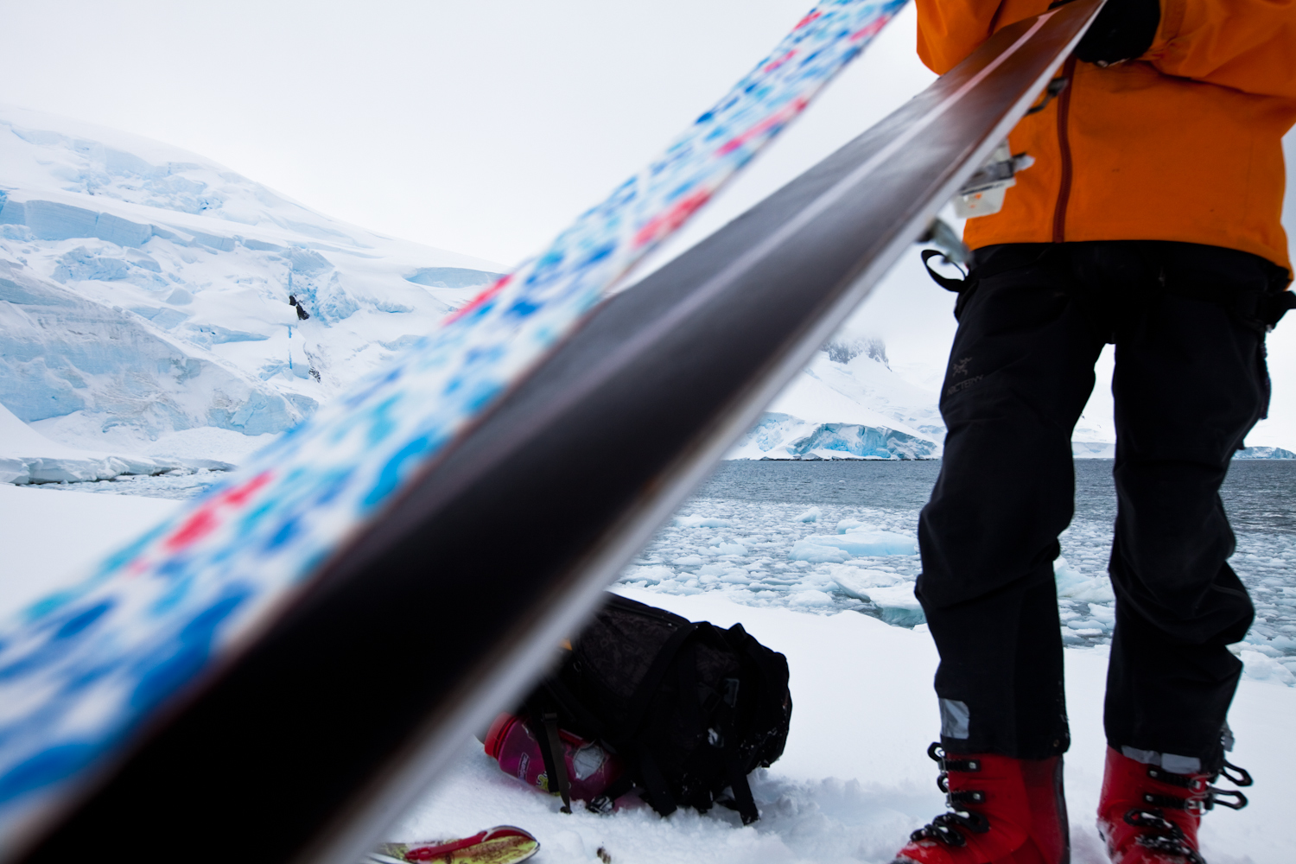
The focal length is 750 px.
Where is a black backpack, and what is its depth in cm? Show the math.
Location: (668, 706)
Edges: (543, 682), (787, 732)
Size in pixels = sqrt((787 - 543)**2 + (732 - 682)**2) = 249 px
True size ~ 46.1 cm
Distance = focal length * true size / size in pixels = 750 * 46.1 / 249 = 138.9 cm
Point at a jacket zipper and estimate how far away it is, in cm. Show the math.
Location: (1064, 150)
Edges: (1059, 243), (1068, 57)
Size in pixels = sqrt((1068 - 1059)**2 + (243 - 57)**2) = 186 px
True size ~ 28.3 cm
Distance = focal length * true size / size in pixels = 750 * 28.3 / 186 = 114.1 cm
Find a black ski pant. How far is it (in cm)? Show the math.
Location: (1153, 478)
Edges: (1052, 754), (1127, 241)
Size in pixels = sqrt((1127 - 1052)**2 + (754 - 241)**2) = 518 px
True size ~ 74.4 cm
Distance = focal length * true size / size in pixels = 750 * 74.4 / 518 = 107.7 cm
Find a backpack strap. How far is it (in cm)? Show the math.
Location: (549, 744)
Edges: (536, 692), (568, 812)
Size in pixels = sqrt((568 - 536)**2 + (812 - 692)**2) = 124 px
True size ~ 21.9 cm
Distance = focal length * true size / size in pixels = 750 * 21.9 / 124 = 132.5 cm
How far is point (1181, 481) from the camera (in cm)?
105.7
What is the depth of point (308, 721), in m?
0.406
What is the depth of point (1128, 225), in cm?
108.1
